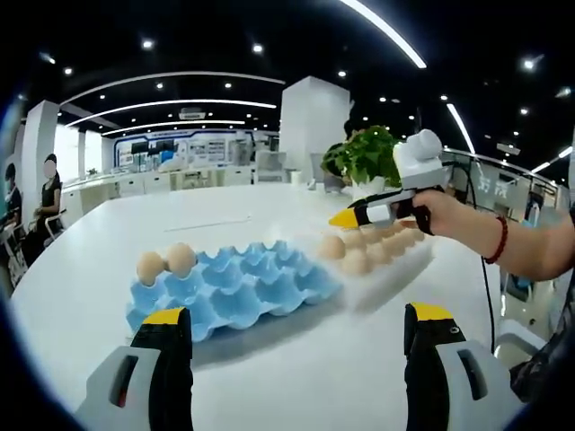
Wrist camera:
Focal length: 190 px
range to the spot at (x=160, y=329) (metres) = 0.06
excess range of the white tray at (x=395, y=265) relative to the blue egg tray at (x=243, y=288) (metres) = 0.06
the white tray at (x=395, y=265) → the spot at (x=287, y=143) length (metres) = 3.88
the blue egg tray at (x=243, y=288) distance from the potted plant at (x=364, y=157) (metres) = 0.66
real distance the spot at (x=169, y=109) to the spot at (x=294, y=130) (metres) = 4.51
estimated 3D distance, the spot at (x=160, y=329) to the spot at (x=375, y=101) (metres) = 5.07
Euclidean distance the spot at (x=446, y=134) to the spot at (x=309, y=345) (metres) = 5.68
